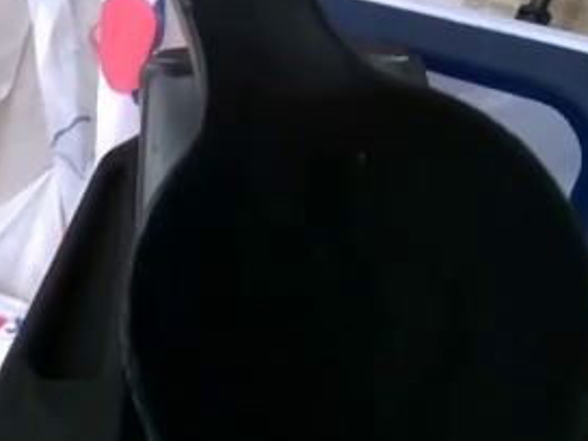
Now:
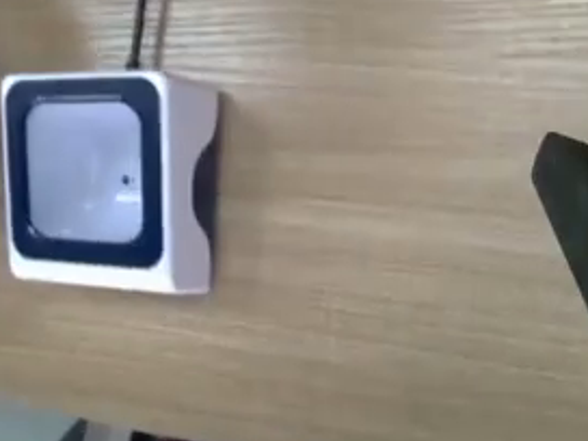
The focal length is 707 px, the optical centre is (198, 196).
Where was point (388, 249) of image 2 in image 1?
out of view
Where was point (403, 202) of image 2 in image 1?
out of view
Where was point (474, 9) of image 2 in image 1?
out of view
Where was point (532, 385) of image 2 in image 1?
out of view
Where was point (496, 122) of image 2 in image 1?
out of view
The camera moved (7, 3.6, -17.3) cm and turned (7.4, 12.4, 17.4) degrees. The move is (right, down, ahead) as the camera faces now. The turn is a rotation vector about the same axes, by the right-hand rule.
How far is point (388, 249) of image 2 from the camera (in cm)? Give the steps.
In image 1: out of view, so can't triangulate
Depth by eye ≈ 35.3 cm
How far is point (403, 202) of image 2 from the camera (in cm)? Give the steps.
In image 1: out of view, so can't triangulate
Depth by eye ≈ 35.1 cm
